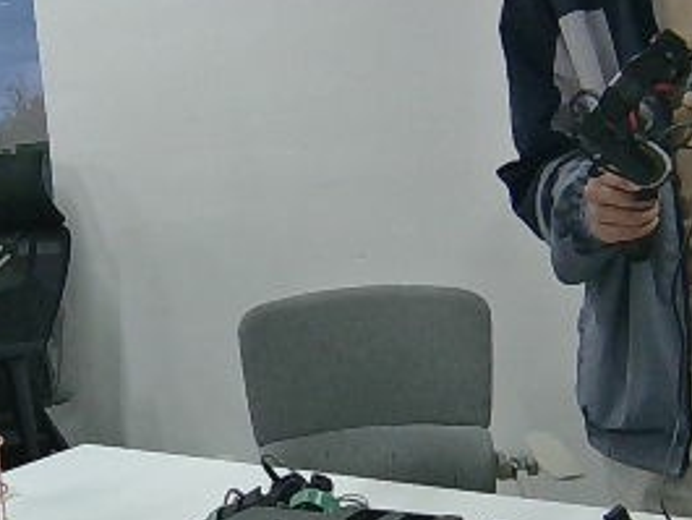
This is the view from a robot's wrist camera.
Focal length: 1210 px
The point at (298, 3) appears at a camera distance of 2.7 meters.
Of the two, the point at (690, 385) and the point at (534, 440), the farther is the point at (534, 440).
The point at (481, 390) and the point at (437, 278) are 0.6 meters apart.
The real-world distance between the point at (690, 385) and the point at (534, 440) is approximately 0.6 meters.
Comparing the point at (244, 82) with the point at (481, 390), the nearer to the camera is the point at (481, 390).
The point at (129, 487) is at a depth of 1.5 meters.
Judging by eye, the point at (437, 278) is 2.6 meters from the camera.
Measured point to point, the point at (244, 82) and the point at (298, 3) are 0.2 meters apart.
